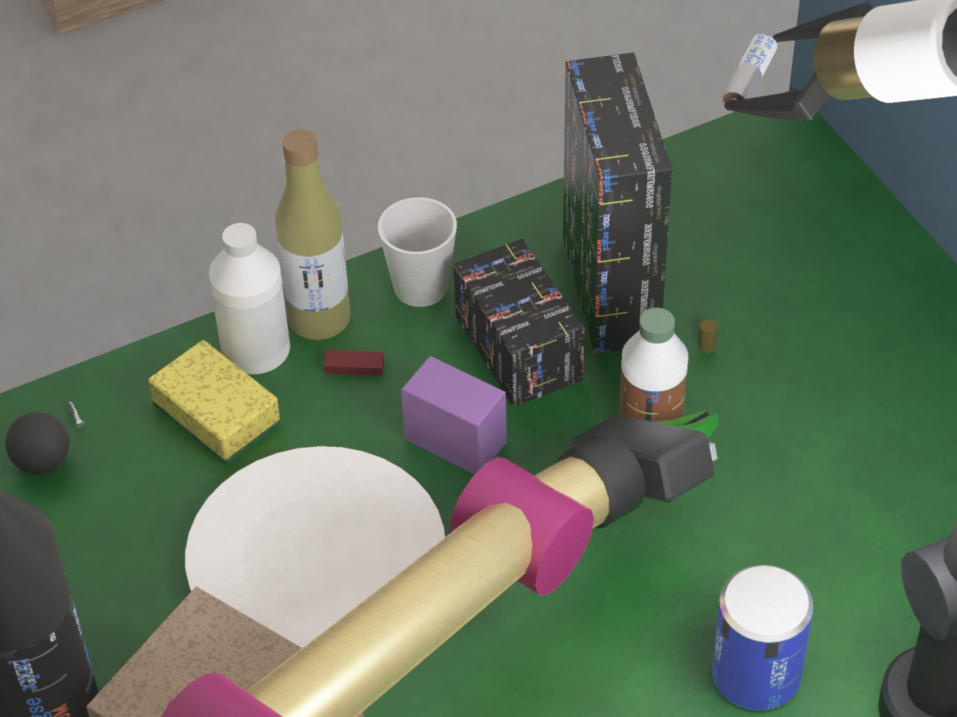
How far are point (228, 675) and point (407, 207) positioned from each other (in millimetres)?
542

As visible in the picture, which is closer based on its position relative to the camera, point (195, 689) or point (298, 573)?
point (195, 689)

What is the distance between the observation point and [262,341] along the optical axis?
79.72 inches

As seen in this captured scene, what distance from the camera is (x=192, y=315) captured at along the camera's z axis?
9.733 feet

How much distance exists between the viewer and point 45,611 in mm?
1663

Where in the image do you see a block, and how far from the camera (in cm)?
[354,362], 204.9 cm

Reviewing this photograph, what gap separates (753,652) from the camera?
1742 millimetres

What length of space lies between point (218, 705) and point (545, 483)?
1.413 ft

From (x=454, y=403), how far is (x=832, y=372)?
1.209 ft

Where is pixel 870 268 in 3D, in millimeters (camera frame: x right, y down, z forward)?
(380, -88, 2129)

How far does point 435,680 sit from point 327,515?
0.196 m

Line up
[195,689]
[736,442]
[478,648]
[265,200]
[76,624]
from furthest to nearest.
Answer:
[265,200]
[736,442]
[478,648]
[76,624]
[195,689]

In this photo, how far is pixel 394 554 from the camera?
6.276 feet

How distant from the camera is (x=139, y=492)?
77.49 inches

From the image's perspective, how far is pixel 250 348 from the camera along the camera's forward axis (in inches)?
79.86

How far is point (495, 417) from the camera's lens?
1947mm

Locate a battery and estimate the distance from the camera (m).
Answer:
[750, 68], 1.746 m

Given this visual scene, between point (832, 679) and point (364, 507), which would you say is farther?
point (364, 507)

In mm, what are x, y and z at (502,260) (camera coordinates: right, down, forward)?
(22, -91, 2042)
